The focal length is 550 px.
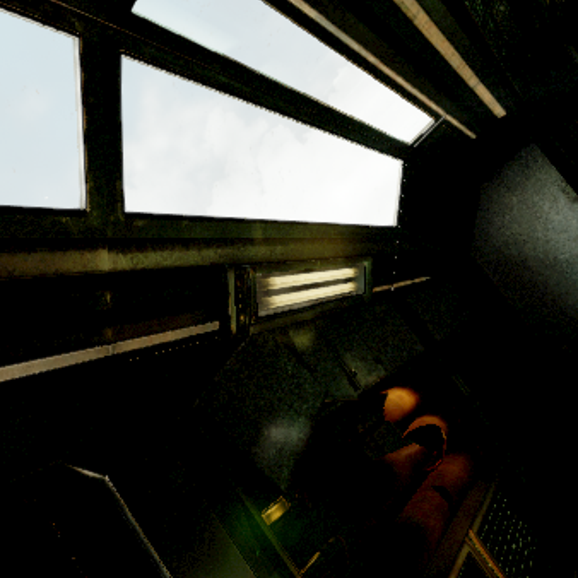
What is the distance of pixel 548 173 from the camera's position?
7887 millimetres

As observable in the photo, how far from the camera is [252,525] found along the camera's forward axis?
2209 mm

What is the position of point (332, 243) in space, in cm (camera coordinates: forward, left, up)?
(410, -32, 30)

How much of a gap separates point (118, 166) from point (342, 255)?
230 cm

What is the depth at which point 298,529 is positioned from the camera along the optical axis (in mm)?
2689

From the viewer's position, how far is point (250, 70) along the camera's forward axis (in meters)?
2.92

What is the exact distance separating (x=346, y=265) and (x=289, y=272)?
2.96 ft

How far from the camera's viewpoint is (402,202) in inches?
211

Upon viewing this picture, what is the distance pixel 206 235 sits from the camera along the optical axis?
2796 mm

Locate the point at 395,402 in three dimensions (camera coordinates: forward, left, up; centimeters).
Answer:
(388, -78, -84)

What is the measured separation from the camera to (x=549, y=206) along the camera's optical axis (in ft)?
25.9

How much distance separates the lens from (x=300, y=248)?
3671mm

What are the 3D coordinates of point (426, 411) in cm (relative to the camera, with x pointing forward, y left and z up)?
(441, -114, -103)

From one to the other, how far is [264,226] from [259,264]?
8.5 inches

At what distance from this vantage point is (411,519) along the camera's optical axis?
3215 millimetres
